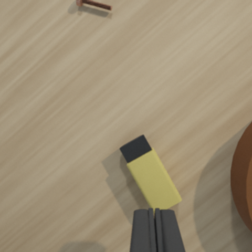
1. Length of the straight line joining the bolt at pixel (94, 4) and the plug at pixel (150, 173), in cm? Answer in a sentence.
In the real scene, the bolt at pixel (94, 4) and the plug at pixel (150, 173) are separated by 10.6 centimeters, point to point.
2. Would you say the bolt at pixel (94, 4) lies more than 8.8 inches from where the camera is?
No
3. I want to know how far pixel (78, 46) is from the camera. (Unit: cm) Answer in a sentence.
From the viewpoint of this photo, pixel (78, 46) is 15.8 centimeters away.
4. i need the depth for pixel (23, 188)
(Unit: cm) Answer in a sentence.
The camera is separated from pixel (23, 188) by 16.4 centimeters.
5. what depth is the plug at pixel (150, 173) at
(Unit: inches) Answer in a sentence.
The estimated depth of the plug at pixel (150, 173) from the camera is 5.6 inches.
